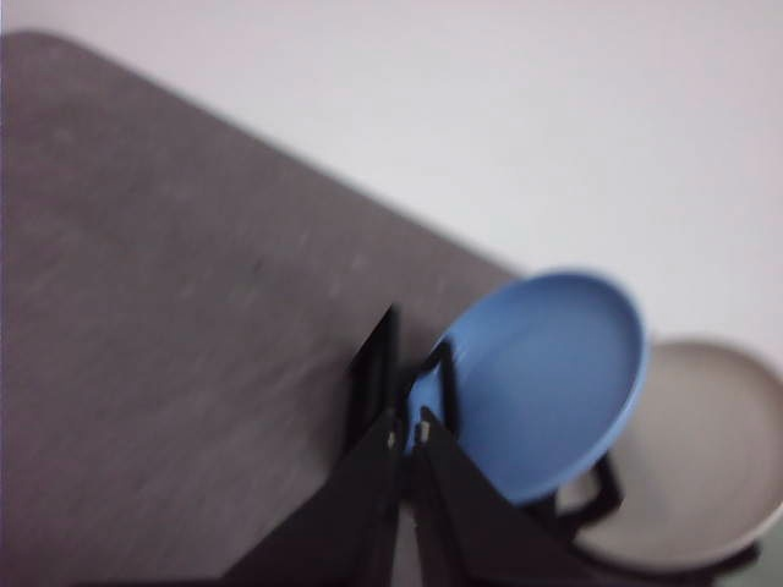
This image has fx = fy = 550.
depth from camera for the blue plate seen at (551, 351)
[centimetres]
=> around 42.6 centimetres
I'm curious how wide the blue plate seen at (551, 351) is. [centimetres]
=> around 15.2 centimetres
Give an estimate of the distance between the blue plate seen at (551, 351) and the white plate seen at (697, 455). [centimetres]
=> around 15.0 centimetres
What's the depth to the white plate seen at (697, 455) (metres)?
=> around 0.447 metres
